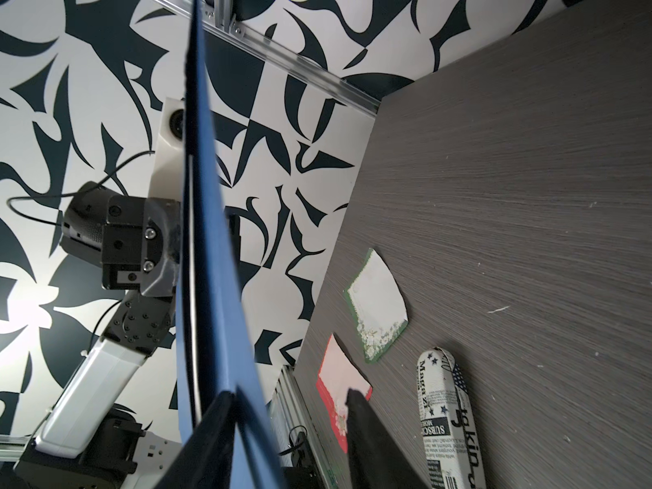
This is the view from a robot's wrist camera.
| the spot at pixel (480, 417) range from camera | 31.3 cm |
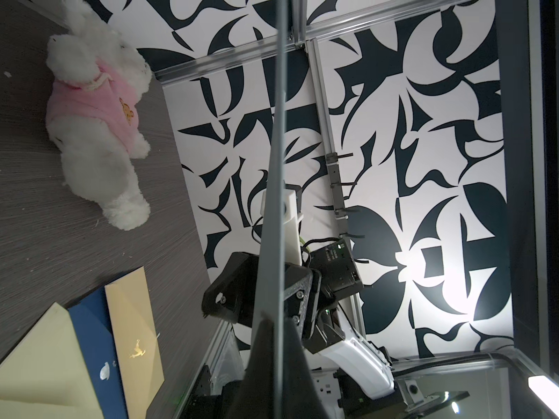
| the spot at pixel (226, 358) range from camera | 76.8 cm |
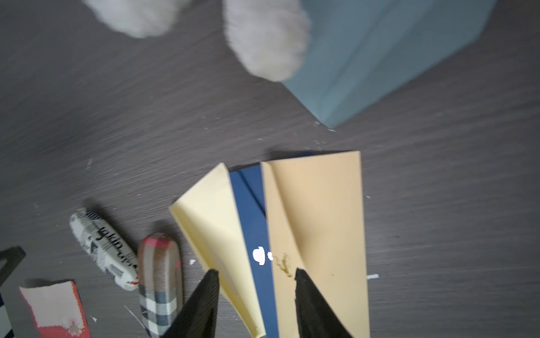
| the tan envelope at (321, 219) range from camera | 22.6 cm |
